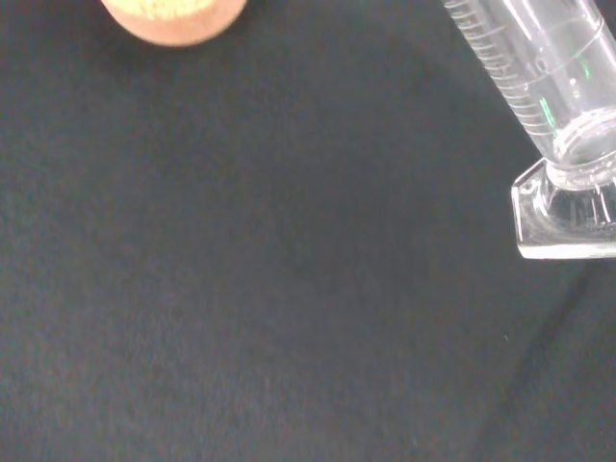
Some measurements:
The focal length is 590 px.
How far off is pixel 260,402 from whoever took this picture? 28.7 cm
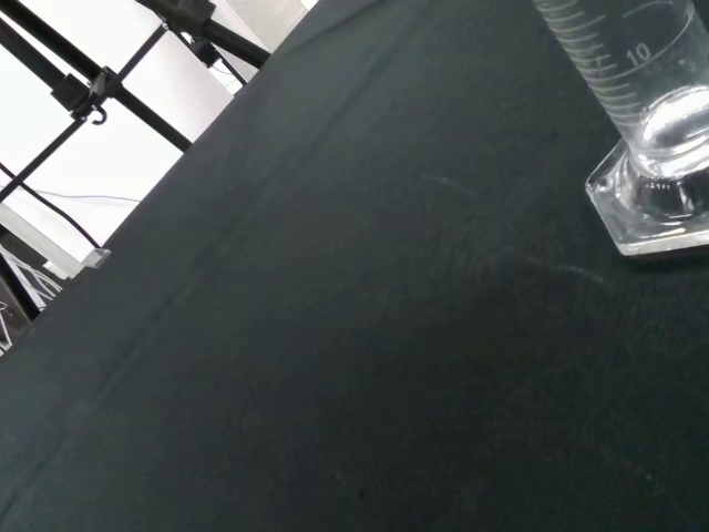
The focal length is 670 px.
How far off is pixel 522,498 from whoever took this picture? 14.9 cm
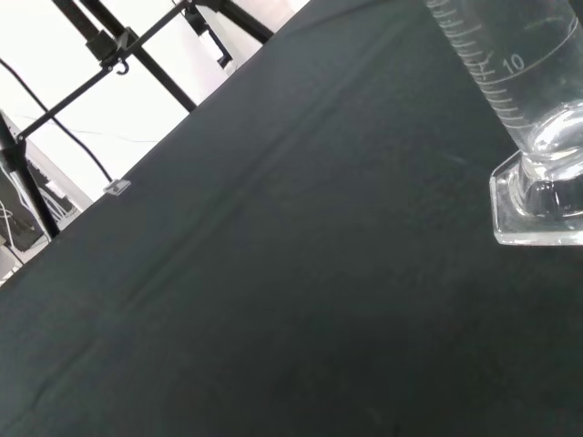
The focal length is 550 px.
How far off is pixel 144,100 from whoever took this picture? 230.7 cm
